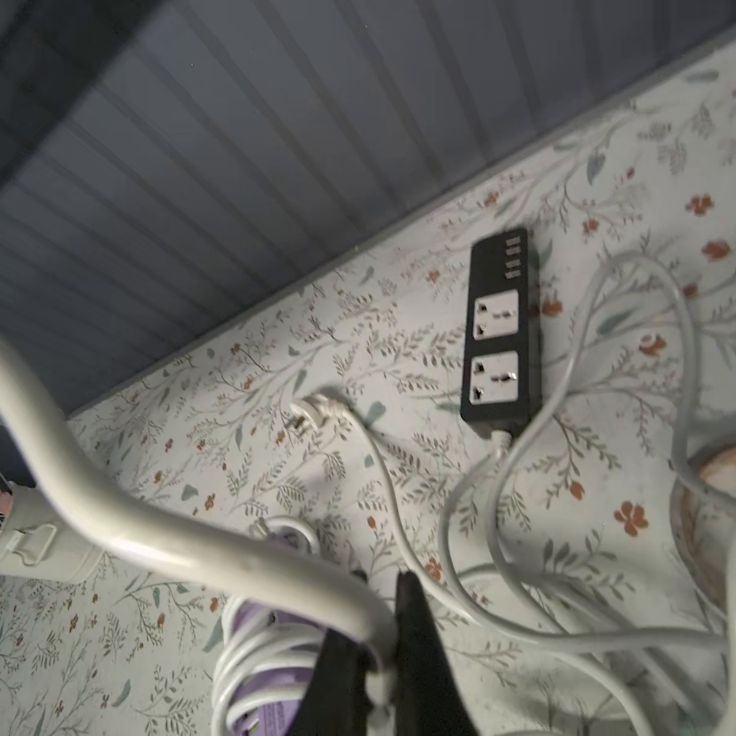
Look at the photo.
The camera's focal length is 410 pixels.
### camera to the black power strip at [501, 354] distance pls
~29.5 cm

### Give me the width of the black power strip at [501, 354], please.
~5.2 cm

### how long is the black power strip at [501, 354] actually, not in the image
~15.8 cm

